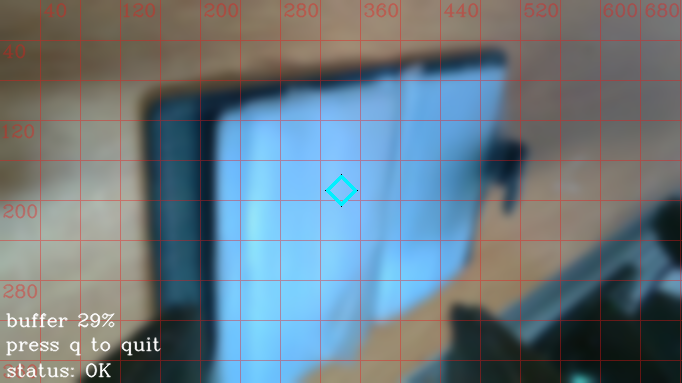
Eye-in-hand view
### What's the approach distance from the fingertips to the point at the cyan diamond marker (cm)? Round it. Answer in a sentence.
Moving straight along its axis, the tool tip reaches the level of the point at the cyan diamond marker after 7 cm.

